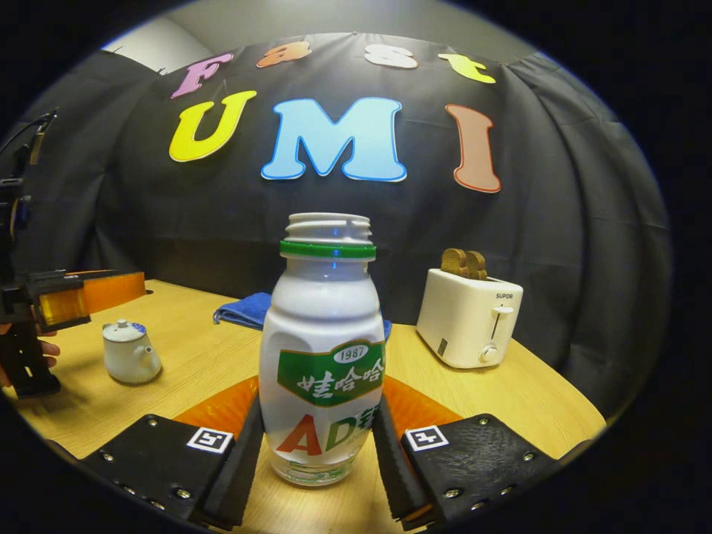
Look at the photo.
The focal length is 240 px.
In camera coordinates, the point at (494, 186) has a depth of 50.7 centimetres.
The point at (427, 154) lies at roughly 49.6 centimetres from the camera.
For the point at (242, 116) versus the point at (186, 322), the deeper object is the point at (242, 116).
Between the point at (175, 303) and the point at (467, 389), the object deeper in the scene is the point at (175, 303).
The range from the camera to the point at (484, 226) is 52.3 centimetres.
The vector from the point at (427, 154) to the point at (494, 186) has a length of 19.8 centimetres.
